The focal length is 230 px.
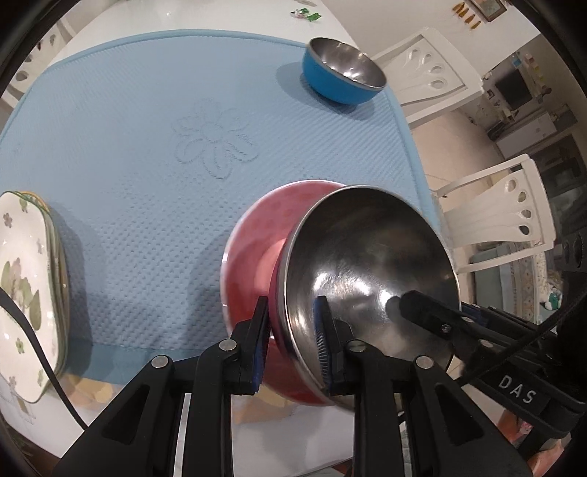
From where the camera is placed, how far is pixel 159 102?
0.186 m

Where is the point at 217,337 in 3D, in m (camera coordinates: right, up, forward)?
(-0.060, -0.075, 0.165)

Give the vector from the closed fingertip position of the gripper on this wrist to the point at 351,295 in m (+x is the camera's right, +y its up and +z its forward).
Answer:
(0.040, 0.001, 0.013)

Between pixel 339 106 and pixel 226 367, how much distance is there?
31.9 centimetres

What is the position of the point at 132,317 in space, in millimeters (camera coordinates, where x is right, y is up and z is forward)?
(-130, -60, 144)

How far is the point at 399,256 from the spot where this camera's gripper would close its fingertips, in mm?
78

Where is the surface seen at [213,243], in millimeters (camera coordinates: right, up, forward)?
(-65, 1, 180)

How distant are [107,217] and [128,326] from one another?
97mm

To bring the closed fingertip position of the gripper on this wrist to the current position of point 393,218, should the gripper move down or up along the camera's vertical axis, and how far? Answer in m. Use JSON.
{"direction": "up", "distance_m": 0.051}

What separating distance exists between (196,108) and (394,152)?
267mm

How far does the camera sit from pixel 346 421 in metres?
0.184

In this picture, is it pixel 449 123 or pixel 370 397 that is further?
pixel 449 123

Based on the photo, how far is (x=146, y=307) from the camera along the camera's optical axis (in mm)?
150

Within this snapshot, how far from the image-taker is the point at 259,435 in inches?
6.11

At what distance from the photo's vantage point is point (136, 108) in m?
0.175

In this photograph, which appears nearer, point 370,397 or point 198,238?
point 370,397

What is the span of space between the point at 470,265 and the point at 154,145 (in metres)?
1.005

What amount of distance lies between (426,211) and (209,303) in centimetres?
29.0

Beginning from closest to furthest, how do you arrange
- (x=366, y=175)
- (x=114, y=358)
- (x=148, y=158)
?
(x=114, y=358) → (x=148, y=158) → (x=366, y=175)

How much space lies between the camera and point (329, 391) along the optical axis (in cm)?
6.5

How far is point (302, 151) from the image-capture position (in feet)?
0.747

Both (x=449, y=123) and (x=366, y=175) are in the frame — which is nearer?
(x=366, y=175)

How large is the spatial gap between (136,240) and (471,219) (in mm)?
987

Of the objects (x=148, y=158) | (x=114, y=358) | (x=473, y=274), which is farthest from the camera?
(x=473, y=274)

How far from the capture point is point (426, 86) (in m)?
0.468

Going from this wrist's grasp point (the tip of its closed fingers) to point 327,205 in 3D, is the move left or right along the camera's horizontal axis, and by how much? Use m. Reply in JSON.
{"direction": "right", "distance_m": 0.019}

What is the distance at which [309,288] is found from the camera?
135mm
